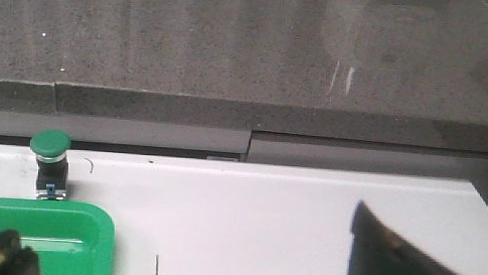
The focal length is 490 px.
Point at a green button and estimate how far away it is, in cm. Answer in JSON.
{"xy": [49, 143], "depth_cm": 48.4}
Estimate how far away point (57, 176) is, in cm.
49.8
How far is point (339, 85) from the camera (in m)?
0.599
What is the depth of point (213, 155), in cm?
61.5
